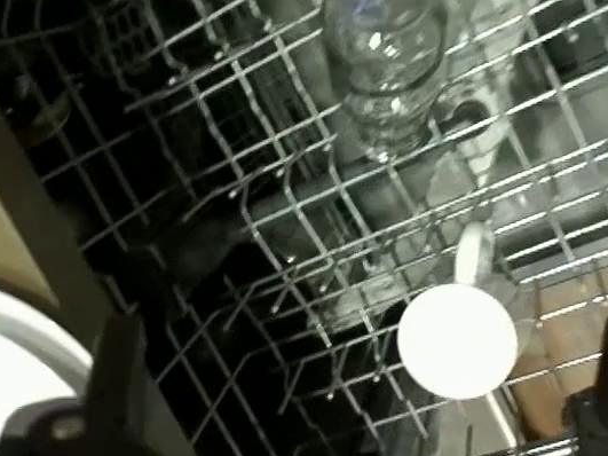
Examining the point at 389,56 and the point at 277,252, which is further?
the point at 277,252

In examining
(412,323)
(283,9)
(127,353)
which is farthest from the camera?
(283,9)

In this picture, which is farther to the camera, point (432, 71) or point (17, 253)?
point (432, 71)

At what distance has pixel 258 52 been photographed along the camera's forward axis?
68.3 centimetres

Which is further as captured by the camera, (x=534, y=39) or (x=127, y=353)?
(x=534, y=39)

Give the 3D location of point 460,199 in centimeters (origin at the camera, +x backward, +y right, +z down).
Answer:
(-68.3, 12.2, -2.2)

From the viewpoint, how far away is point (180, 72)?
0.686m

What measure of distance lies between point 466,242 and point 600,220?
122 mm

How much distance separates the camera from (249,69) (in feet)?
2.204

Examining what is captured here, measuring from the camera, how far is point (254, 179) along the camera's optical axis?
27.88 inches

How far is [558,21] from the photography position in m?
0.646

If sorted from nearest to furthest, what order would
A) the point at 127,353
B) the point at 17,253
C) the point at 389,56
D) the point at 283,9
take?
the point at 127,353 → the point at 17,253 → the point at 389,56 → the point at 283,9

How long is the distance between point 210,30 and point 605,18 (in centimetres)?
29.0

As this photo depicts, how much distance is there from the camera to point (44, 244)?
41.1 centimetres

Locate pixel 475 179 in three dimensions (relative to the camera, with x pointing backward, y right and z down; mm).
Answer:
(-691, 135, -38)

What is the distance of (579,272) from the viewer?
69.2 cm

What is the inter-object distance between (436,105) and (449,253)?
0.121m

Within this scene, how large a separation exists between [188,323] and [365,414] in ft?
0.607

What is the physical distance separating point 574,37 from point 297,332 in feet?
1.072

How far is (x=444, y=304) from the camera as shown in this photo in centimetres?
59.2

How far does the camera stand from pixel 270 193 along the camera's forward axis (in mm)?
711

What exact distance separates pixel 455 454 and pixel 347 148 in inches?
11.57

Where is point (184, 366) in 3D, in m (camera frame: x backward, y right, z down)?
(-0.668, -0.097, 0.112)
